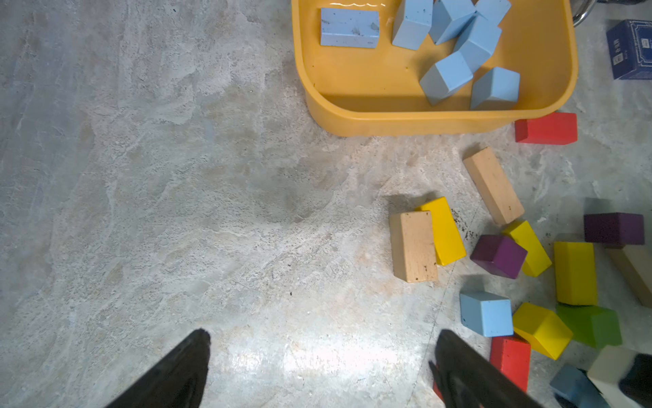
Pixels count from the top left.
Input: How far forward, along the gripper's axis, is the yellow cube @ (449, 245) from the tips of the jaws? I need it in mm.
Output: 124 mm
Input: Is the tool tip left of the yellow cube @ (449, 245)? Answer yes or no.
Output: yes
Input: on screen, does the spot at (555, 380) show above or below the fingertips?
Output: below
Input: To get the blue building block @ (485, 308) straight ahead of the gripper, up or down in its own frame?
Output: down
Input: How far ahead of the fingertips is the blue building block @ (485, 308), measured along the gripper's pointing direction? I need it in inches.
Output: 3.4 in
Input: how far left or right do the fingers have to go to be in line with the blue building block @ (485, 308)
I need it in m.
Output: right: 0.150 m
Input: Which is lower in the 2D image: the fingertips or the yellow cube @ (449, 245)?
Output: the fingertips
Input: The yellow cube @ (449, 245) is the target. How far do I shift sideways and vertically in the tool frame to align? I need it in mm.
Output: right: 126 mm, then down: 46 mm
